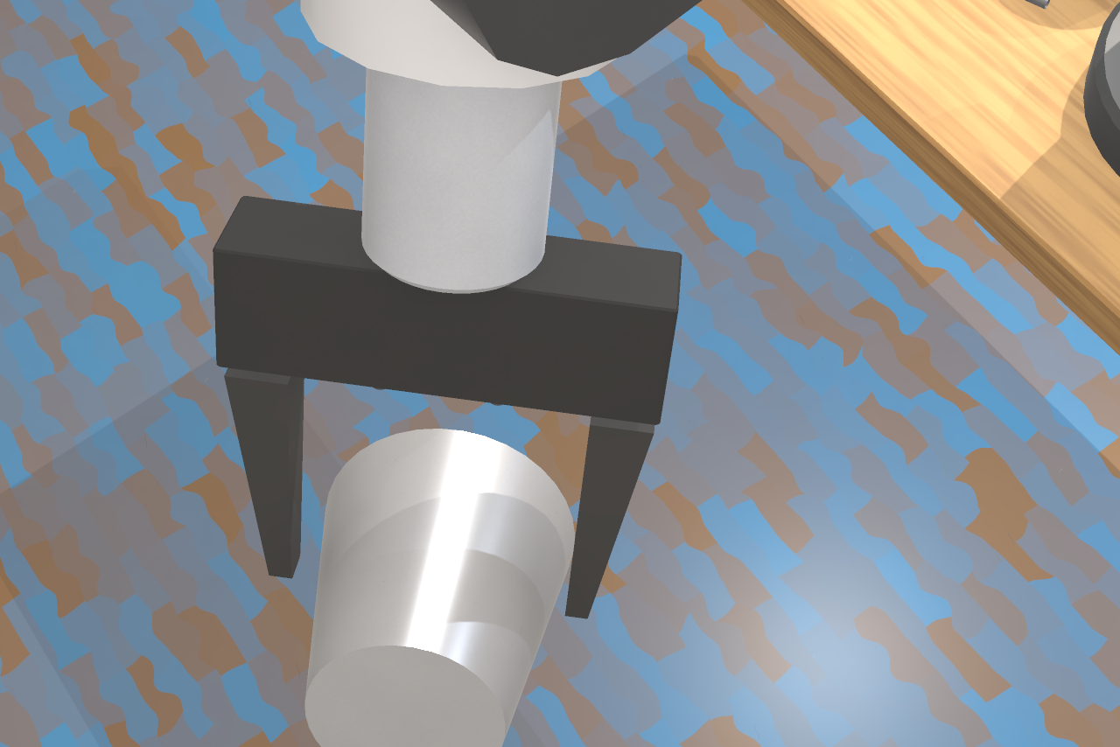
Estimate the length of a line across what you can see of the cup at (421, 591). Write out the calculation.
Physical span ~ 7.7 cm
Endpoints: (317, 580), (554, 606)
Span in the image = sqrt((554 - 317)**2 + (606 - 580)**2) = 238 px
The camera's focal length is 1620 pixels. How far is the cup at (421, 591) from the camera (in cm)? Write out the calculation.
Depth = focal length * physical span / span in the image = 1620 * 7.7 / 238 = 52.4 cm
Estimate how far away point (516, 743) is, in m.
1.569
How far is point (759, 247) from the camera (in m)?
1.808
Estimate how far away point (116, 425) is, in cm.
177.7
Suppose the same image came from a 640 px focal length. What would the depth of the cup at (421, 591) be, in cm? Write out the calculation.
Depth = focal length * physical span / span in the image = 640 * 7.7 / 238 = 20.7 cm
